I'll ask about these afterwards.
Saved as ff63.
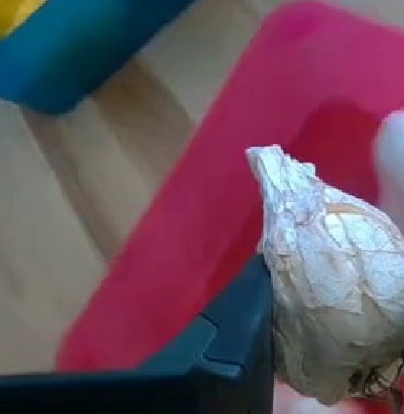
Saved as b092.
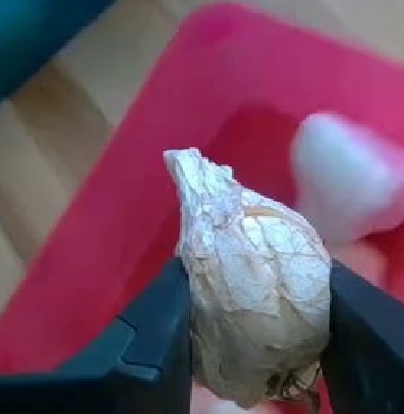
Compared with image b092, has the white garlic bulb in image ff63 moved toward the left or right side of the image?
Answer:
Right
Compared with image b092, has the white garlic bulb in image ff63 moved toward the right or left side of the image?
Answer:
Right
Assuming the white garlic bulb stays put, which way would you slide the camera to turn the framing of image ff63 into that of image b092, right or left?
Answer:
Right
